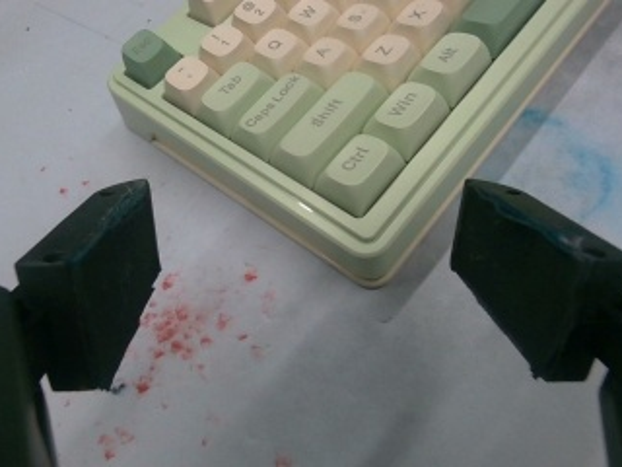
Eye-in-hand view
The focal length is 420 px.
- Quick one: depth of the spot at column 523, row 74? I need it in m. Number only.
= 0.14
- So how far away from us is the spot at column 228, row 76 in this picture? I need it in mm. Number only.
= 149
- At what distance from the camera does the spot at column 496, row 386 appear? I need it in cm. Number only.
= 11
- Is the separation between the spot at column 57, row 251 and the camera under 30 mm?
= no
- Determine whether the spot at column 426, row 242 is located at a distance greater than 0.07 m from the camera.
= yes
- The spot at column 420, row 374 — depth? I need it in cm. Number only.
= 12
